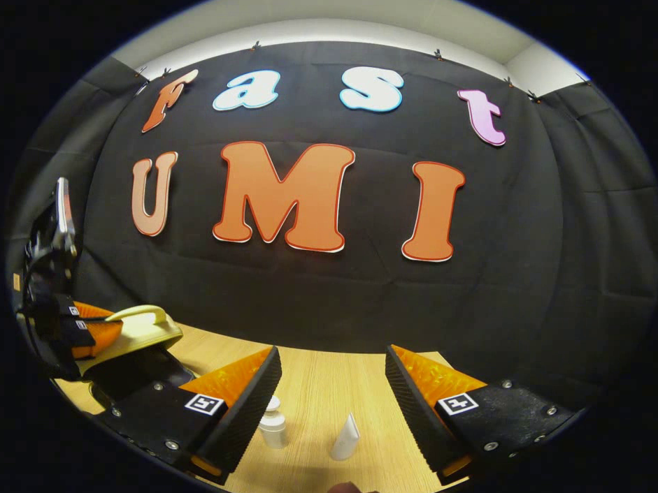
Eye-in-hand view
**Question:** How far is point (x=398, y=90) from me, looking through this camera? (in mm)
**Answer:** I'd estimate 508mm.

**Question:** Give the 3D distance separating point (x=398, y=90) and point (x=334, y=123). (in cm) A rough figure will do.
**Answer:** Estimated: 26cm.

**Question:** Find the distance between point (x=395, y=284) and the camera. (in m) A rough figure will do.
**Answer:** Close to 0.60m.

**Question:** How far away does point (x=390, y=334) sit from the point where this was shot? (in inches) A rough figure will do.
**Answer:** 26in from the camera.

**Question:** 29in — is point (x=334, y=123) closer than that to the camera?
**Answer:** yep

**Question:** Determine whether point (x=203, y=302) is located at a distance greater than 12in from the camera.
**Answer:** yep

